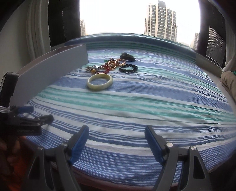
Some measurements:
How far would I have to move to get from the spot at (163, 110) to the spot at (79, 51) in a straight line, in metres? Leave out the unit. 0.382
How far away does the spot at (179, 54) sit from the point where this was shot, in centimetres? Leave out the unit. 53.7
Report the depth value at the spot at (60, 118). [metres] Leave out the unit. 0.167
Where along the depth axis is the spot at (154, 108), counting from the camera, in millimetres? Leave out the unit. 186
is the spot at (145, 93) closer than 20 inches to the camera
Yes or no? yes
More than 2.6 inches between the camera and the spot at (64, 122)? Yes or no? yes
